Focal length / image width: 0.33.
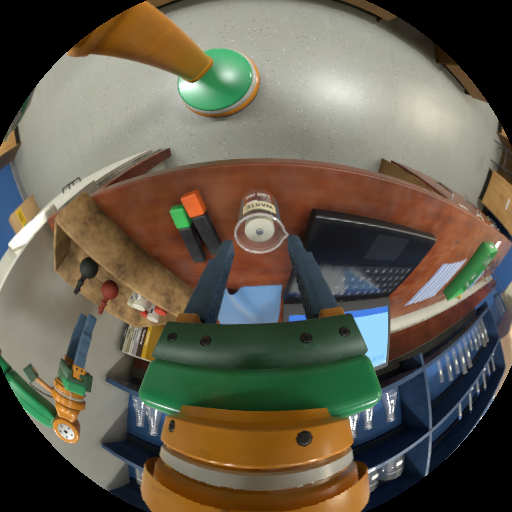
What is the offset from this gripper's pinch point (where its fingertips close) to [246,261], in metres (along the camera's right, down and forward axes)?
(-0.022, 0.021, 0.145)

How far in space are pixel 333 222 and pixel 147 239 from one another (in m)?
0.319

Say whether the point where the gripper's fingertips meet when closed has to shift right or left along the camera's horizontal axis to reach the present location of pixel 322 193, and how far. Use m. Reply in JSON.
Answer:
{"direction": "right", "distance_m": 0.089}

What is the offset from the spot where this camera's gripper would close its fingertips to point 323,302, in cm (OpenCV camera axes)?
(3.0, 3.5, -8.9)

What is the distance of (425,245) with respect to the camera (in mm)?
245

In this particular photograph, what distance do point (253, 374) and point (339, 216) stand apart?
0.233m

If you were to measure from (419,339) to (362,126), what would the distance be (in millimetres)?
1319

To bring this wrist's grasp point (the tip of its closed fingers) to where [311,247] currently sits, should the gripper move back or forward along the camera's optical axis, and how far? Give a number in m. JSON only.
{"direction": "forward", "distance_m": 0.086}

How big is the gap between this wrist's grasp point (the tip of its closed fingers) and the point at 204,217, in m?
0.104

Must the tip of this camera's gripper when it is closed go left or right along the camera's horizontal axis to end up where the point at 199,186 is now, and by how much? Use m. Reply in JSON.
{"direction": "left", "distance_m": 0.081}

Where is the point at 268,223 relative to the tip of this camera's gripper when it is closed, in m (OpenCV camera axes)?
(0.009, -0.024, 0.009)

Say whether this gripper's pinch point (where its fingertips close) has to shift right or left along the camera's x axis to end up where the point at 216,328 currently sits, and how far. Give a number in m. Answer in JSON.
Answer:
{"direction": "left", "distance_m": 0.020}

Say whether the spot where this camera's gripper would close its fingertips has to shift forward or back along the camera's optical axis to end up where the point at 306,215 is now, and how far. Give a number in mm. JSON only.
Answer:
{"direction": "forward", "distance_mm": 72}

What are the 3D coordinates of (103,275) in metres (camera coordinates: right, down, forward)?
(-0.448, 0.057, 0.346)

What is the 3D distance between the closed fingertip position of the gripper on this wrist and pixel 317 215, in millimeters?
102

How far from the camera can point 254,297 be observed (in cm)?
40.9

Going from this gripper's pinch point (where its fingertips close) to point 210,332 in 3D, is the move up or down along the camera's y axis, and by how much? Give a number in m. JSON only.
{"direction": "down", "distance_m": 0.041}

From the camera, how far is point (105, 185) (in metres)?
0.405

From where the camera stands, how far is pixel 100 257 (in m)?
0.194

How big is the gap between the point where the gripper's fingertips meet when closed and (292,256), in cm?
4.4
